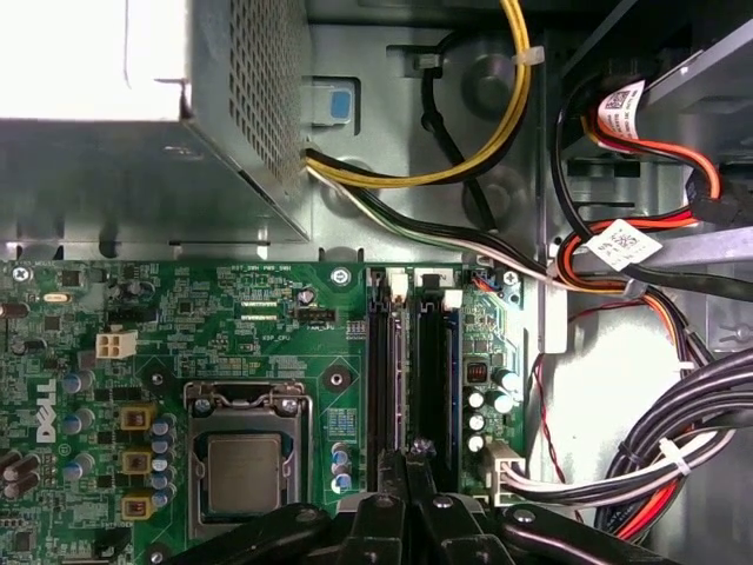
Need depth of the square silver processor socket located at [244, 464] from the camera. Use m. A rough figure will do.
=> 0.19
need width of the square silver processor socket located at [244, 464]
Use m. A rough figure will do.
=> 0.03
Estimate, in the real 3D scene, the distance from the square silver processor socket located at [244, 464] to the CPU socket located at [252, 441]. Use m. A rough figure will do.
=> 0.01
